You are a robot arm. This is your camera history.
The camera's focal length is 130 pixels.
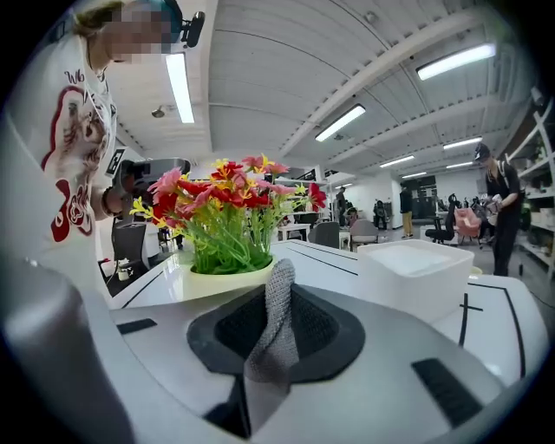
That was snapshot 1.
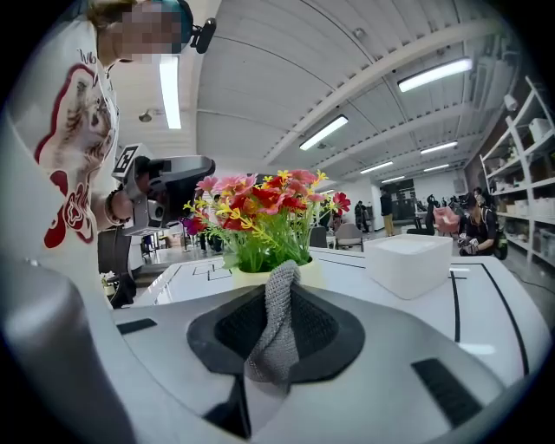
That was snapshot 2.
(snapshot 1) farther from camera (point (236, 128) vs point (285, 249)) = point (236, 128)
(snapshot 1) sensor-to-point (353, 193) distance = 5.0 m
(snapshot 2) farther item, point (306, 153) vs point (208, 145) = point (306, 153)
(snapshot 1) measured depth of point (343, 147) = 3.5 m
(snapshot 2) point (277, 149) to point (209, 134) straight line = 1.7 m
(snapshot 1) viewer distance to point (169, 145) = 2.4 m
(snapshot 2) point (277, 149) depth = 3.2 m
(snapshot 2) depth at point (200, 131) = 2.2 m
